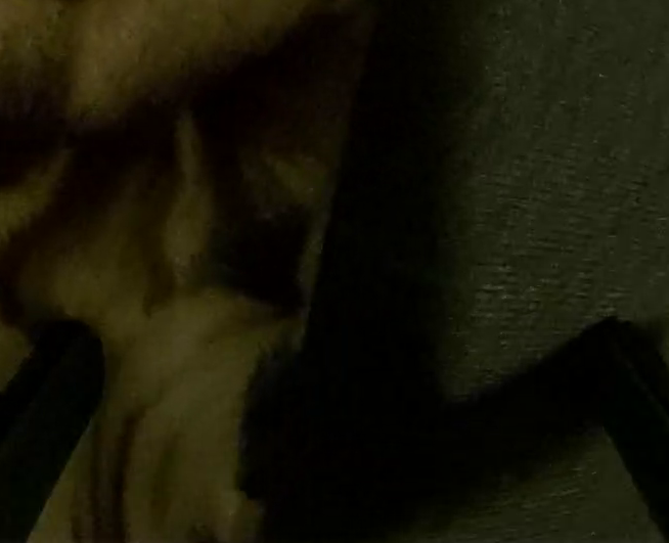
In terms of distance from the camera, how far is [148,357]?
0.11 m

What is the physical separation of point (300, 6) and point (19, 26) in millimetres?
51

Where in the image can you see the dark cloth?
(563, 107)

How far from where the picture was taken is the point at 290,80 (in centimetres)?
11.2

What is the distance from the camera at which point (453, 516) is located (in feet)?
0.41

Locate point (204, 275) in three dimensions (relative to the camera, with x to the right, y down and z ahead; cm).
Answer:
(-2.4, 0.1, 11.4)

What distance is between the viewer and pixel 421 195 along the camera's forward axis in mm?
107

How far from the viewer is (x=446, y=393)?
0.381ft

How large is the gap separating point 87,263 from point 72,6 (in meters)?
0.04

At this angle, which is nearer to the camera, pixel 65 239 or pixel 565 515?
pixel 65 239

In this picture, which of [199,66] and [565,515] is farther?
[565,515]

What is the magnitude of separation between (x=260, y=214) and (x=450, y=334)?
0.04 meters

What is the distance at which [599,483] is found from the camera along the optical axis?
0.455 ft

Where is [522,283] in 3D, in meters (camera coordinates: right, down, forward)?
(0.035, 0.003, 0.115)

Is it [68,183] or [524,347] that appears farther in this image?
[524,347]

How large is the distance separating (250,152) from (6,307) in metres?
0.05

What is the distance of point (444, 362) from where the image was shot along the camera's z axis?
114 mm

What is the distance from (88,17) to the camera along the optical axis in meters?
0.09
